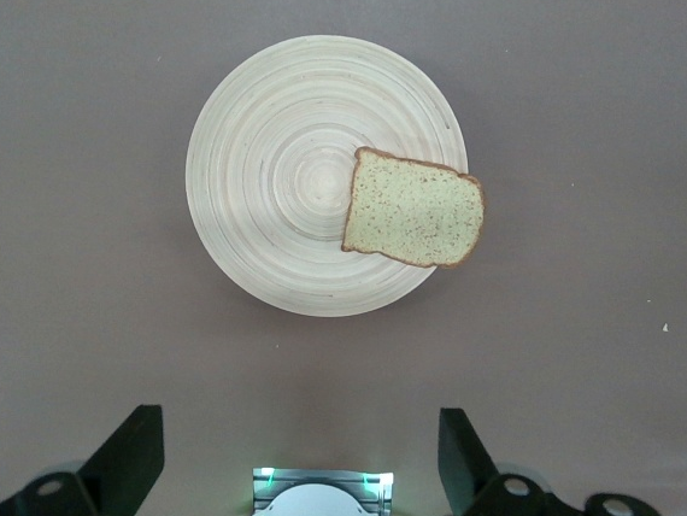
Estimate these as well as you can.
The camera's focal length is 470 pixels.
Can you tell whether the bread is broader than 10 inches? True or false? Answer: false
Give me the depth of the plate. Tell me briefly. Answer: Estimated at 20.4 inches.
